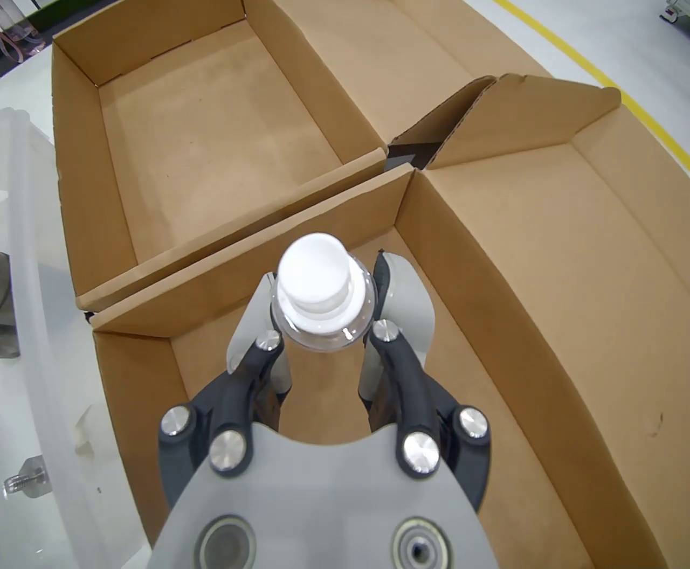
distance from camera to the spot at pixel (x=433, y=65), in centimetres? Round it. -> I'd say 25 centimetres.
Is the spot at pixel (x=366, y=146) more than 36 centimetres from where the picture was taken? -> no
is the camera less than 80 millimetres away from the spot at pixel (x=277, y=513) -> yes
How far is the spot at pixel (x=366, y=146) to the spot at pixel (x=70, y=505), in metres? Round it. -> Roughly 0.36 metres.
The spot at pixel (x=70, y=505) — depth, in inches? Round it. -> Its depth is about 7 inches.
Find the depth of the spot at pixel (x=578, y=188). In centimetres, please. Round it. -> About 20 centimetres from the camera.
